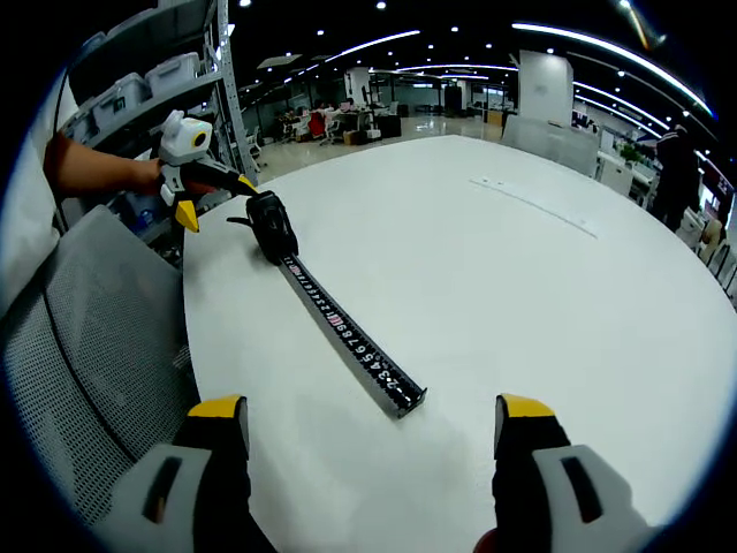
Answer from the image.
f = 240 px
Depth to the spot at pixel (x=468, y=161), please. 599 mm
which of the spot at pixel (x=188, y=355) and the spot at pixel (x=386, y=106) does the camera see from farther away the spot at pixel (x=386, y=106)
From where this photo was taken, how far away is the spot at pixel (x=252, y=307)? 252 mm
Find the distance between the spot at pixel (x=405, y=136) and the camera. 4070 mm
